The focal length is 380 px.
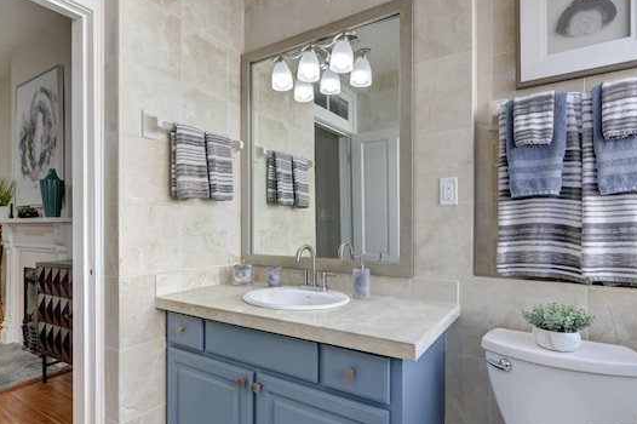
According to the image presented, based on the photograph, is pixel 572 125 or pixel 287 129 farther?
pixel 287 129

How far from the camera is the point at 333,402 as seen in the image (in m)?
1.21

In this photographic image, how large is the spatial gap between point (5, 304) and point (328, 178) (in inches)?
149

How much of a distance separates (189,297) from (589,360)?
4.95 ft

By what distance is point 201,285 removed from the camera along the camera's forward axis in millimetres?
1924

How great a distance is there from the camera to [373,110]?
177cm

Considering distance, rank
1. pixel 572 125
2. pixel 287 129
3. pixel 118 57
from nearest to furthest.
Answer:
pixel 572 125 < pixel 118 57 < pixel 287 129

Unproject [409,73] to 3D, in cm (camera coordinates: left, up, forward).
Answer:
(-40, 61, 167)

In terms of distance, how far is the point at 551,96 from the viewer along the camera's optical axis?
4.45 ft

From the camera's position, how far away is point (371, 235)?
176 centimetres

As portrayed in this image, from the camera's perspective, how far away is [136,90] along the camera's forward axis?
1653mm

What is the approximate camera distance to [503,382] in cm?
123

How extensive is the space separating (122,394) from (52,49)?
9.43 ft

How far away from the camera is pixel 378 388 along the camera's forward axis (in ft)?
3.68

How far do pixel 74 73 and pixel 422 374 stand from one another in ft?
6.13

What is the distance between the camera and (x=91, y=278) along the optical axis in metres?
1.62

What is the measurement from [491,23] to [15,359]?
4.03 meters

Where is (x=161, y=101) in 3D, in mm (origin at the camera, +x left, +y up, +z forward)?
(719, 507, 1752)

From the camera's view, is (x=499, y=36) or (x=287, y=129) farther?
(x=287, y=129)

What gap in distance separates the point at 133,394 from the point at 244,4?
84.3 inches

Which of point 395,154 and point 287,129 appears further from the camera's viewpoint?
point 287,129

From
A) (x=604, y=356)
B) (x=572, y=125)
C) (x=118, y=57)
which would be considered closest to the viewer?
(x=604, y=356)

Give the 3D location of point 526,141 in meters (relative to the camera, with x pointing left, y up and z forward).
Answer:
(-0.76, 0.26, 1.37)
